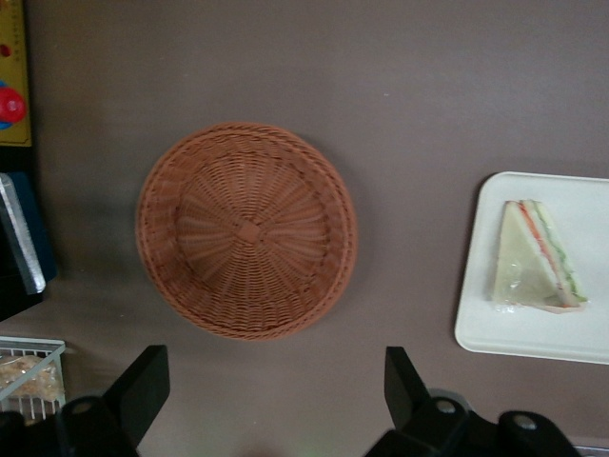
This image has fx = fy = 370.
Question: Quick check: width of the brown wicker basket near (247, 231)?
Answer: 0.289 m wide.

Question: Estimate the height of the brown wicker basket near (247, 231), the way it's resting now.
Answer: It's 0.057 m tall.

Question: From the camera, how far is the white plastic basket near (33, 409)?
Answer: The depth is 0.614 m.

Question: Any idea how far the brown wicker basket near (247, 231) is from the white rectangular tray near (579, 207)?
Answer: About 0.453 m apart.

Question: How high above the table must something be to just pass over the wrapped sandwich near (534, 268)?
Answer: Its top is 0.020 m up.

